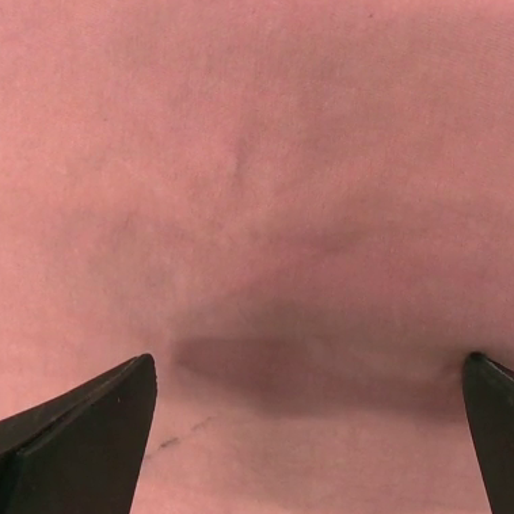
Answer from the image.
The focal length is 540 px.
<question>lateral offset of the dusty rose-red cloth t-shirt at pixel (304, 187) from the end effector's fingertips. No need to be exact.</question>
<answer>Left by 1 millimeter</answer>
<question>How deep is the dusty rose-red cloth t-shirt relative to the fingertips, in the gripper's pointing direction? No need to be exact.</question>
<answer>32 millimeters</answer>
